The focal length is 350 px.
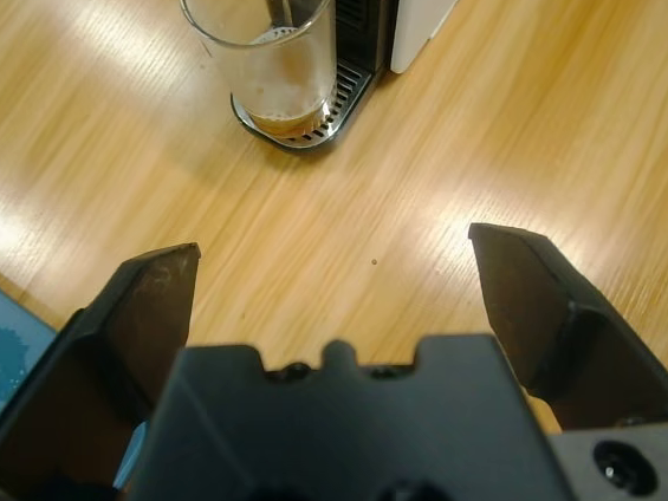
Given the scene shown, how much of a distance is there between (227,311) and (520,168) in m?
0.231

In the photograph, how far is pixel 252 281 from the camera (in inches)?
9.73

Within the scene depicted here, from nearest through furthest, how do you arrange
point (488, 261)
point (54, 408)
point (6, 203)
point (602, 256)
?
point (54, 408) → point (488, 261) → point (602, 256) → point (6, 203)

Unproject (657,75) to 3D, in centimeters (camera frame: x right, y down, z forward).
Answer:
(24.1, -13.1, 26.4)

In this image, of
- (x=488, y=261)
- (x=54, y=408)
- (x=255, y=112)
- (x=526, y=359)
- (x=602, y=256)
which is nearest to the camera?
(x=54, y=408)

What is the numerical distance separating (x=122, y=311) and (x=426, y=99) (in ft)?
0.840

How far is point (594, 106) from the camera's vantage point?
26.1 centimetres

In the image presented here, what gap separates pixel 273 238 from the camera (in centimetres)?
25.3

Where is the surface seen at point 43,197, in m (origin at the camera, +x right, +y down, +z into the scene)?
(-0.224, -0.040, 0.267)

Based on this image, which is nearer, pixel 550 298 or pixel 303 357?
pixel 550 298

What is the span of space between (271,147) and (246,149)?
0.74 inches

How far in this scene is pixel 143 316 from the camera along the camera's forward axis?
8.5cm

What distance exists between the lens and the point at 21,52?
0.967ft

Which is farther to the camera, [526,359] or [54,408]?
[526,359]

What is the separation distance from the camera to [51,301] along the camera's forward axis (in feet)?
0.822

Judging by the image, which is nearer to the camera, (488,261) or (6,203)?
(488,261)

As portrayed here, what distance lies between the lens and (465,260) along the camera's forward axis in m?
0.243

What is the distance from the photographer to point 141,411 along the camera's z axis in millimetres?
83

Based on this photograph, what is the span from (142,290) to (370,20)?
0.198 meters

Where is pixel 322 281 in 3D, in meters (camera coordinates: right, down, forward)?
(-0.008, 0.022, 0.245)

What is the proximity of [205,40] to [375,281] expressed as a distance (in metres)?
0.166

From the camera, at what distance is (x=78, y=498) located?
0.179 feet

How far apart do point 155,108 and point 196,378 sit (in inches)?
11.28
